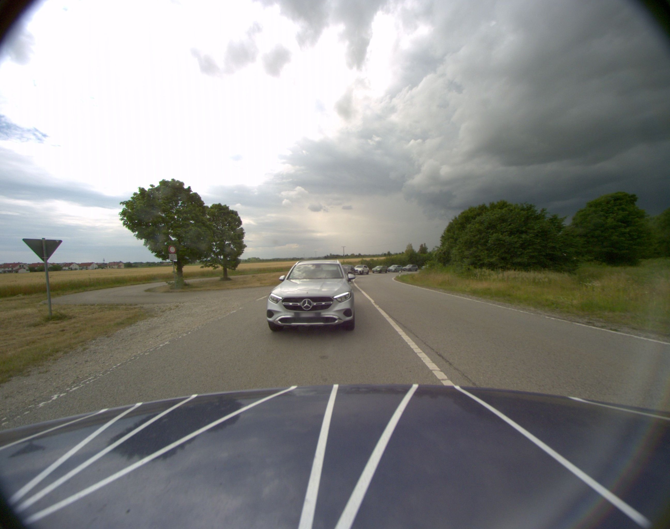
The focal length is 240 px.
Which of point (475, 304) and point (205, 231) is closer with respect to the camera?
point (475, 304)

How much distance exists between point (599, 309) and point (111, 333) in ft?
46.9

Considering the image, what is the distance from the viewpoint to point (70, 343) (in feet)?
18.1

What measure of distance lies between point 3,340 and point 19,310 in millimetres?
8020

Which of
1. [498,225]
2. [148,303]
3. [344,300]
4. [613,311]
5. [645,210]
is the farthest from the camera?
[645,210]

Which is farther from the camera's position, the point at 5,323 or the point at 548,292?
the point at 548,292

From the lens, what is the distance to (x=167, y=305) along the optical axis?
1095 centimetres

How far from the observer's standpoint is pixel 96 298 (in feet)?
49.1

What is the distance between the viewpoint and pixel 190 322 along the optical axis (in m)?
7.65

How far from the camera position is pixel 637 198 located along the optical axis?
31.8 metres

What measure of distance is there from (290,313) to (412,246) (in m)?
72.0

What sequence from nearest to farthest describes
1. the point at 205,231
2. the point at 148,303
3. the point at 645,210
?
the point at 148,303 → the point at 205,231 → the point at 645,210

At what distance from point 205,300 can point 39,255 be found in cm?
562

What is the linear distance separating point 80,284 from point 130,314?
1936 centimetres

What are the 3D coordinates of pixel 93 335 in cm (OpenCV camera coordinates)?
(-646, 180, 625)

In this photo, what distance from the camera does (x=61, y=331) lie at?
6.90 m

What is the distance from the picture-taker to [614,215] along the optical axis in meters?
31.2

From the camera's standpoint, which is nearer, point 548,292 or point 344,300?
point 344,300

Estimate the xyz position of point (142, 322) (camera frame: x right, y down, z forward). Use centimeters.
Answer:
(-640, 184, 776)

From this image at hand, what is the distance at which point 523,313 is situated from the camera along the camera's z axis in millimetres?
7736

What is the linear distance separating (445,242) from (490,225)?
32.9 feet

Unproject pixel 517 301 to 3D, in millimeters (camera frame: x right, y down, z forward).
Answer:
(7424, 1422, 9615)

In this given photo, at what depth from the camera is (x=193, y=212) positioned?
60.2ft
